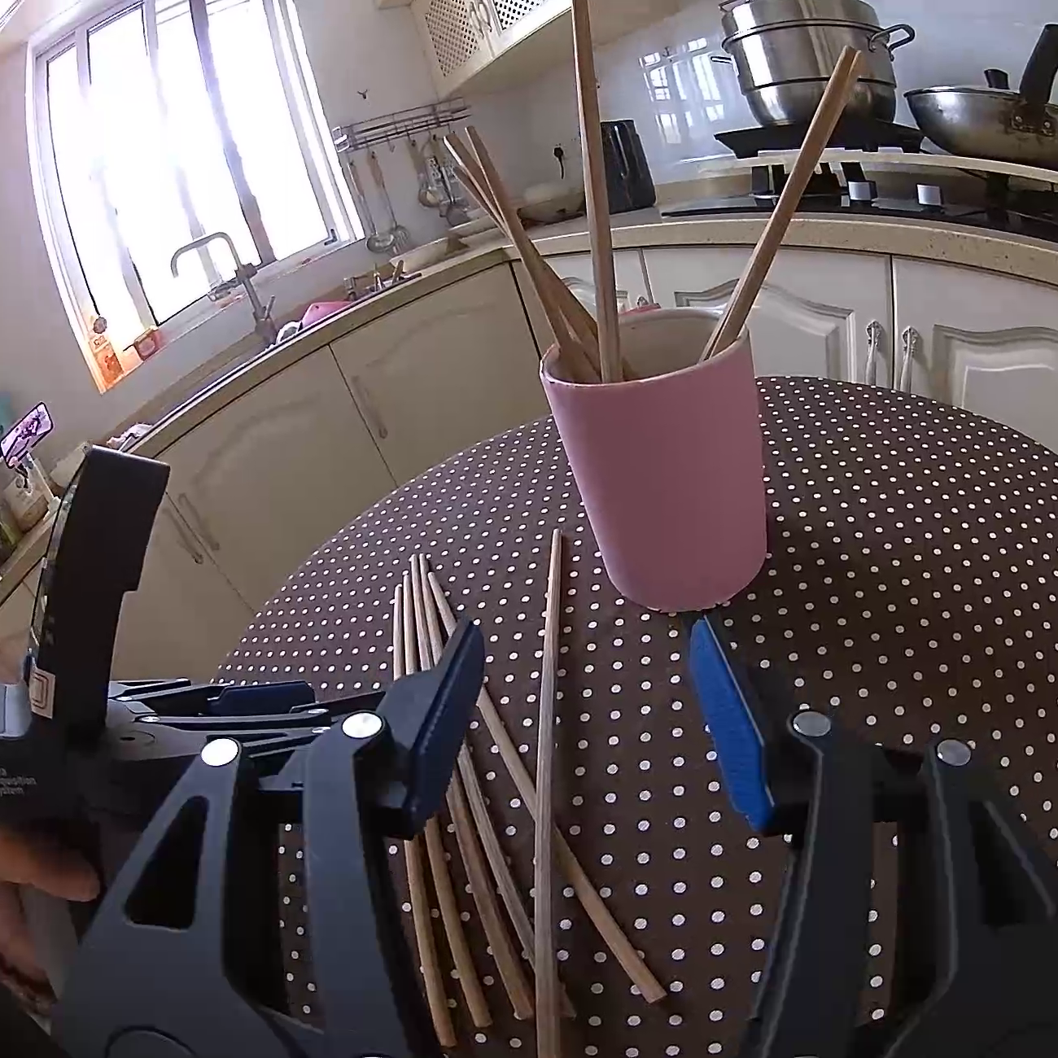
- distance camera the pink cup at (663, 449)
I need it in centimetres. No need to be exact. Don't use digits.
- seventeen centimetres
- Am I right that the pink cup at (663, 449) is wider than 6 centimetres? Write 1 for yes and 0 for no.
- 1
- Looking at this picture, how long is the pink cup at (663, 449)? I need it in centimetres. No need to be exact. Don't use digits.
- thirteen centimetres
